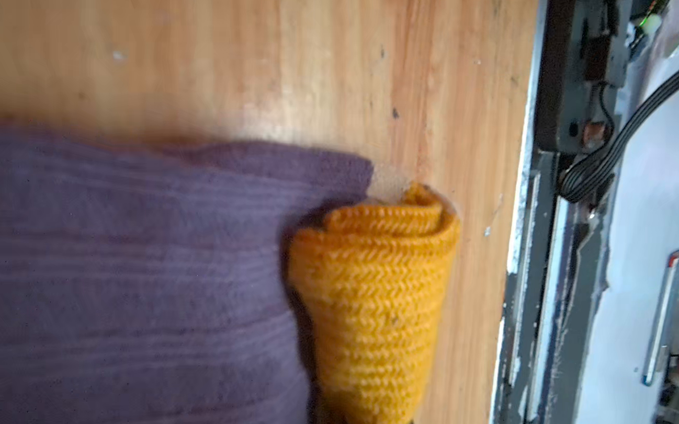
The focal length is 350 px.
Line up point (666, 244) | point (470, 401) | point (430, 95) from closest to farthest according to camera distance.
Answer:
point (430, 95), point (470, 401), point (666, 244)

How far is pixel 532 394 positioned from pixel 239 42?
8.65 inches

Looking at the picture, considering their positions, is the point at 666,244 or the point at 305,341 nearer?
the point at 305,341

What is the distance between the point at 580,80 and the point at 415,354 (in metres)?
0.141

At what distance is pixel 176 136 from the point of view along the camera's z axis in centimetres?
6.6

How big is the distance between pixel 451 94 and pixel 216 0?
7.0cm

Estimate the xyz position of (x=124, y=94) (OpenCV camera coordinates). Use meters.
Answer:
(-0.035, -0.018, 0.061)

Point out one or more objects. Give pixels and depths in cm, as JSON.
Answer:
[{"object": "wooden floor", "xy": [187, 7], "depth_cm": 6.5}]

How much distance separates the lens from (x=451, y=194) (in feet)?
0.377

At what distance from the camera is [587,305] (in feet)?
0.703

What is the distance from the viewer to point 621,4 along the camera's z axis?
14.9 cm

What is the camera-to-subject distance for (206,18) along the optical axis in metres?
0.067

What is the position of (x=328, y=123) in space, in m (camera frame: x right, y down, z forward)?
(-0.002, -0.019, 0.084)

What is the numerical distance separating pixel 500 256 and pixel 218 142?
117mm

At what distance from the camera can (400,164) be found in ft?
0.327

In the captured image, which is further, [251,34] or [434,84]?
[434,84]

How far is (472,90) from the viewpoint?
0.374ft

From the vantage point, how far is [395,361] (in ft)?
0.232
